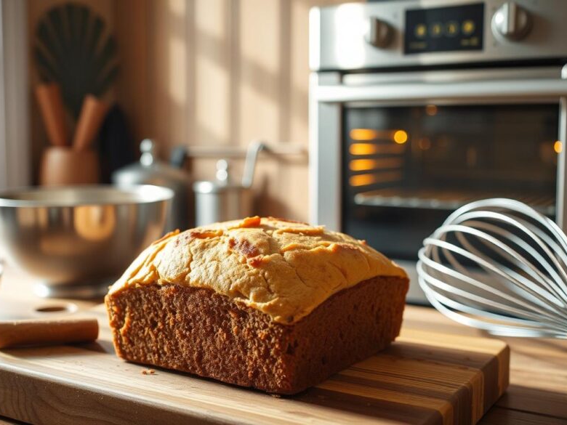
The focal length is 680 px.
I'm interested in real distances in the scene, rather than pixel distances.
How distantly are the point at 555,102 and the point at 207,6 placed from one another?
3.57 feet

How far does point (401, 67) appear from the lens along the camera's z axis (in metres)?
1.25

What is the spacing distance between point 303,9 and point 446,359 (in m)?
1.21

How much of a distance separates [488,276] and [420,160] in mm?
255

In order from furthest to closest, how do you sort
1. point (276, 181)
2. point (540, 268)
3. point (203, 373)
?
point (276, 181), point (540, 268), point (203, 373)

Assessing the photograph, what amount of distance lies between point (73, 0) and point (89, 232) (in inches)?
45.0

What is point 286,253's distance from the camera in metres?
0.67

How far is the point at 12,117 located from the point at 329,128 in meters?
0.93

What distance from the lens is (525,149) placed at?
1.17 m

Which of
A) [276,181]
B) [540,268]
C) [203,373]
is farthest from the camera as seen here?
[276,181]

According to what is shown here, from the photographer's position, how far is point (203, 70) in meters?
1.92

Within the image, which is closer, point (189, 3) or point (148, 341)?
point (148, 341)

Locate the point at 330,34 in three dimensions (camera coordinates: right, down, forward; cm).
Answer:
(9, -34, 131)

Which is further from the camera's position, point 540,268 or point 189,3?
point 189,3

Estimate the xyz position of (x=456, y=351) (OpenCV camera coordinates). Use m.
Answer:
(0.19, 0.15, 0.74)

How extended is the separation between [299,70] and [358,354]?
116cm

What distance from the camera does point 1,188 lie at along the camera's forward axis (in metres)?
1.80

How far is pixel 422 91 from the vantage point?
1205 mm

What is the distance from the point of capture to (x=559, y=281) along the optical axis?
0.74 meters

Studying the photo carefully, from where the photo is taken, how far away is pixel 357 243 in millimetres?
765

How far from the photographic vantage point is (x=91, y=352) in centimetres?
75

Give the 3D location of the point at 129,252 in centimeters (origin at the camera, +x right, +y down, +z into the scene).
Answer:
(-25, 7, 111)

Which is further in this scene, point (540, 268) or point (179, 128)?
point (179, 128)
